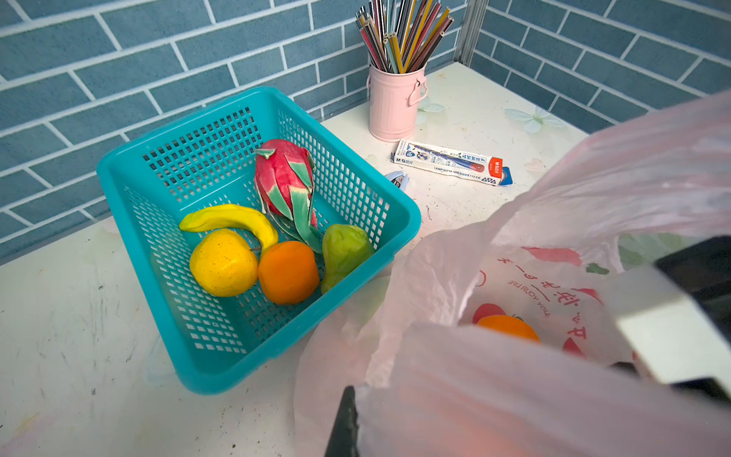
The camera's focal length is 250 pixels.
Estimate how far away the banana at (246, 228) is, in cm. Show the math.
Actual size ≈ 13.4 cm
Edges: (194, 212), (278, 238)
Size in the image = √((278 - 194)² + (238 - 212)²) = 88 px
Depth = focal length · actual size / size in the image = 250 · 13.4 / 88 = 38.1 cm
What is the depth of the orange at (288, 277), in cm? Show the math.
Actual size ≈ 7.1 cm
Edges: (281, 243), (295, 303)
Size in the image = √((295 - 281)² + (303 - 243)²) = 62 px
Depth = focal length · actual size / size in the image = 250 · 7.1 / 62 = 28.6 cm
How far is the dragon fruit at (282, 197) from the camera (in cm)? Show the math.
Actual size ≈ 7.2 cm
Edges: (261, 200), (312, 194)
Size in the image = √((312 - 261)² + (200 - 194)²) = 51 px
Depth = focal length · actual size / size in the image = 250 · 7.2 / 51 = 35.3 cm
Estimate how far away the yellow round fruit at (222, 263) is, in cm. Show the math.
Actual size ≈ 7.4 cm
Edges: (205, 237), (242, 292)
Size in the image = √((242 - 205)² + (292 - 237)²) = 66 px
Depth = focal length · actual size / size in the image = 250 · 7.4 / 66 = 28.0 cm
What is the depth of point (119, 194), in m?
0.298
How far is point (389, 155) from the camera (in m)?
0.478
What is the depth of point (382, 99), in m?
0.442
